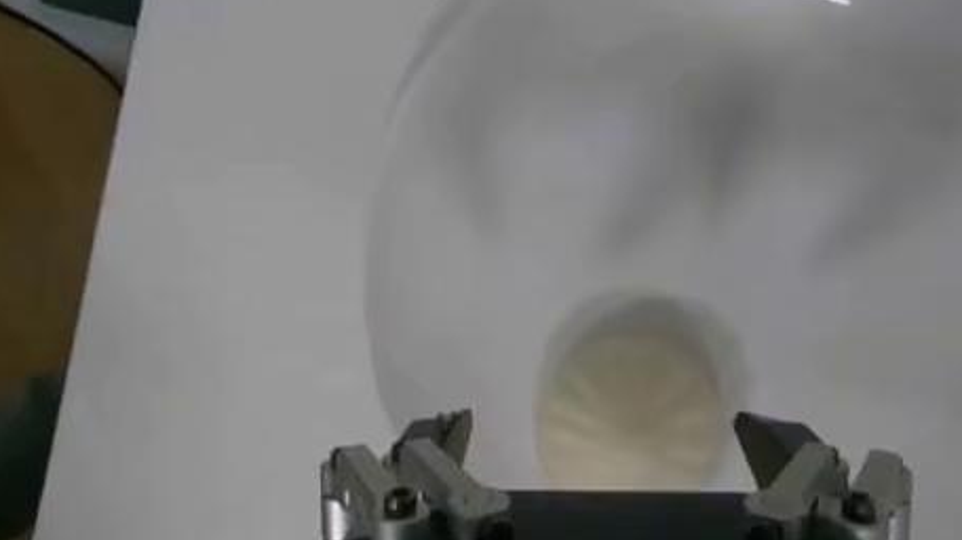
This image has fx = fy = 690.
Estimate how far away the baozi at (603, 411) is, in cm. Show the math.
Real size ≈ 7.6 cm
Edges: (539, 411), (720, 411)
Apparent size = 720 − 539 = 181 px
Distance = focal length × real size ÷ apparent size = 690 × 7.6 ÷ 181 = 29.0 cm
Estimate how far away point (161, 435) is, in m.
0.32
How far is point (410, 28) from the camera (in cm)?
30.4
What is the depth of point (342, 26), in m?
0.30
